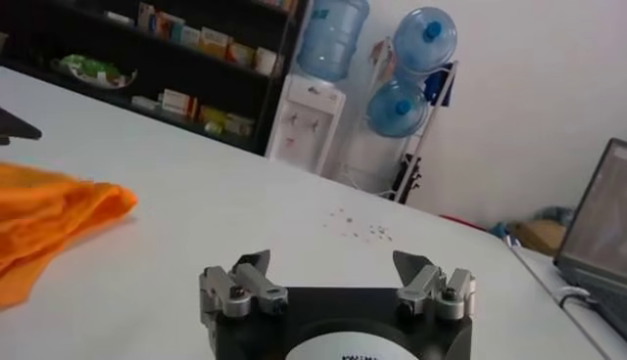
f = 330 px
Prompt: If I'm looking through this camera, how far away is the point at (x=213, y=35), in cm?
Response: 168.5 cm.

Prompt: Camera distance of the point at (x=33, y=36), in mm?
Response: 1819 mm.

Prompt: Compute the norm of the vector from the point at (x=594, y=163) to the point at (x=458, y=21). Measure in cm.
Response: 116.2 cm.

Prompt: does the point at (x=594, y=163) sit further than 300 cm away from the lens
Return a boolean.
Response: False

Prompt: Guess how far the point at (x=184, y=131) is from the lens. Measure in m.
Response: 0.647 m.

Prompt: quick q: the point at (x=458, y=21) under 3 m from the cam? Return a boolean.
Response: True

